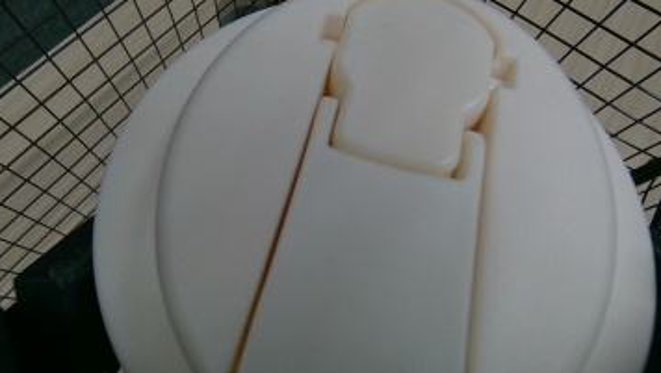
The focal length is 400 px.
Pixel (106, 95) vs pixel (466, 266), which is nearer the lens?

pixel (466, 266)

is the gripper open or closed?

can't tell from this view

What's the range from the camera to the spot seen at (387, 214)? In mm, please. Just the number.

57

The spot seen at (387, 214) is how far from pixel (559, 232)? In mm, please. Just the number.

25

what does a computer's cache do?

it keeps recently or often used data close at hand so it can be reached faster.

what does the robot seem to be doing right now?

getting a close look at something

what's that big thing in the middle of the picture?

a round, cream-coloured plastic object

